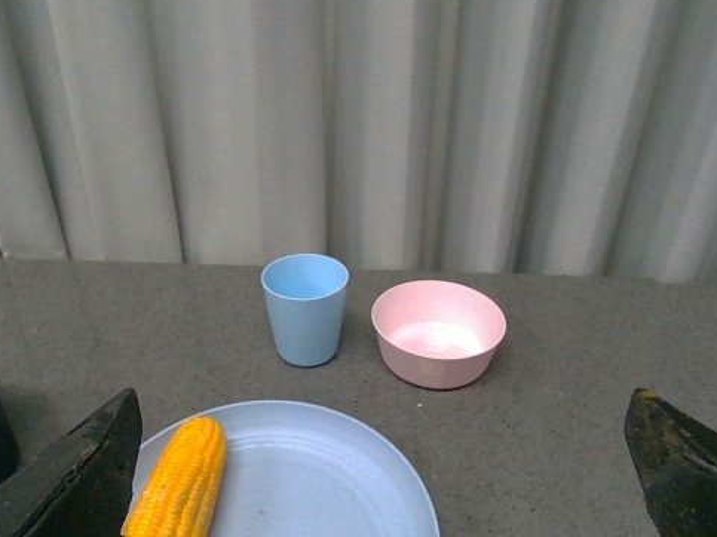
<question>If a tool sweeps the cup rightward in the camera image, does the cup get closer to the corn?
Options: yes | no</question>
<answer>no</answer>
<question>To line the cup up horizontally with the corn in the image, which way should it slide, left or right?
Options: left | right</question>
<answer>left</answer>
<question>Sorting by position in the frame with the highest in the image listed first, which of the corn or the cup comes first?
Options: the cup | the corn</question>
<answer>the cup</answer>
